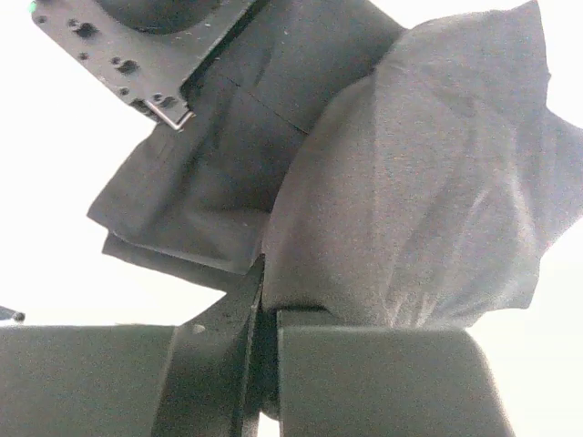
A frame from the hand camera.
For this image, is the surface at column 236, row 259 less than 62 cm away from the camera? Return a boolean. true
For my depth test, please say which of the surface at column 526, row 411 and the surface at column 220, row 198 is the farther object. the surface at column 526, row 411
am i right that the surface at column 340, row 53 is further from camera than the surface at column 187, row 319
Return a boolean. false
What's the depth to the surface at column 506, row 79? 22 cm
